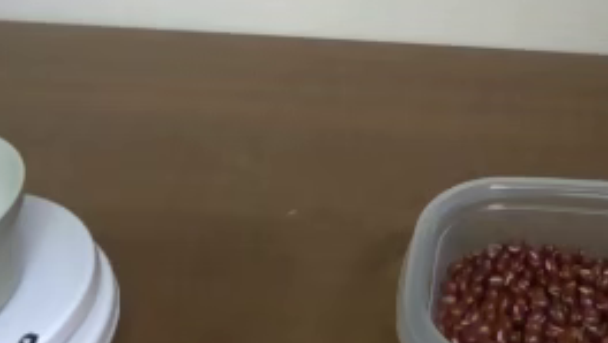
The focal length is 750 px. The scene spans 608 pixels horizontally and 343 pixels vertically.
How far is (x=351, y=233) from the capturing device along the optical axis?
0.41 meters

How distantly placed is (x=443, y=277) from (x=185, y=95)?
31.7 centimetres

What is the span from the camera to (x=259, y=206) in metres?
0.44

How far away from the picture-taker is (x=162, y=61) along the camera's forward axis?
614 mm

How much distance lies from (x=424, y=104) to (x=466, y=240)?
235 millimetres

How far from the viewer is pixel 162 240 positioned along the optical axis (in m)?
0.42

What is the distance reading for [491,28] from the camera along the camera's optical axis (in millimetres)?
594

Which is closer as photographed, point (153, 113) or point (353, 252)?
point (353, 252)

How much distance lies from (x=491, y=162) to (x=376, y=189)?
77 mm

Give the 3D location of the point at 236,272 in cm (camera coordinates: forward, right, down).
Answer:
(39.0, -3.2, 5.0)

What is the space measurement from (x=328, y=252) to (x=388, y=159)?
0.10 metres

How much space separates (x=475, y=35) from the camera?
60.2 cm

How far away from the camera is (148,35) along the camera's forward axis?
656 mm

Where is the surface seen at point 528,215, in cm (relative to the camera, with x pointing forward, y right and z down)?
(30.4, 9.4, 1.9)

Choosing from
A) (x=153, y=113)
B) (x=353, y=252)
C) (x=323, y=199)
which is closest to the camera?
(x=353, y=252)

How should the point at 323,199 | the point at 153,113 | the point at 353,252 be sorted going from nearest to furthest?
the point at 353,252 → the point at 323,199 → the point at 153,113

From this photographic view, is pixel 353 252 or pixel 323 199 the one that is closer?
pixel 353 252

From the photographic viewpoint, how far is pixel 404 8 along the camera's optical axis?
604mm

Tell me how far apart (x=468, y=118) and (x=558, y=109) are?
6.8 centimetres

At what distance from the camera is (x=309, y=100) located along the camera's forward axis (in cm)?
54.2

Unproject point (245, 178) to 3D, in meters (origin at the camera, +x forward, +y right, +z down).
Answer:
(0.462, -0.032, 0.004)

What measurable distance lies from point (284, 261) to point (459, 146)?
150mm
